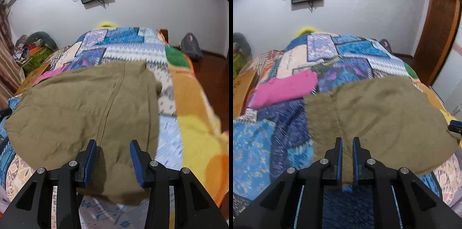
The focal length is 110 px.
Does the surface at (68, 192) lie beyond 0.03 m of the camera?
A: Yes B: No
=> A
Which object has the greater depth, the surface at (133, 135) or the dark bag at (191, 47)?
A: the dark bag at (191, 47) B: the surface at (133, 135)
=> A
Where along the depth axis is the surface at (110, 173), counting from the camera?
A: 0.473 m B: 0.110 m C: 0.053 m D: 0.228 m
=> B
Say how far the dark bag at (191, 47) is from the surface at (195, 66).
A: 0.143 m B: 0.271 m
=> B
Is it the case that the surface at (105, 28) lies farther from the camera than the surface at (195, 66)?
A: No B: Yes
=> A
Of the surface at (92, 168) and the surface at (73, 103), which has the smaller depth?
A: the surface at (92, 168) B: the surface at (73, 103)
=> A
